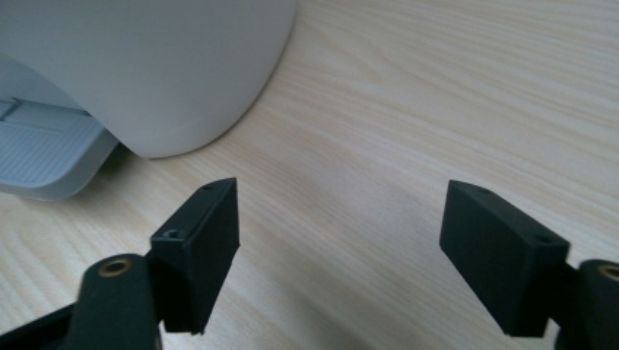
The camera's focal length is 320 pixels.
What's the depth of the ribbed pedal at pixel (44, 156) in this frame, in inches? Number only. 5.0
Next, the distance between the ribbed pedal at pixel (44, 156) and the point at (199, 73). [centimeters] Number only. 7.1
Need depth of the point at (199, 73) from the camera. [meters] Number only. 0.130
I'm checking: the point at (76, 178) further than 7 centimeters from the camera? Yep
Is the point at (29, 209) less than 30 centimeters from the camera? Yep
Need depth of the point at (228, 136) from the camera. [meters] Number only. 0.165
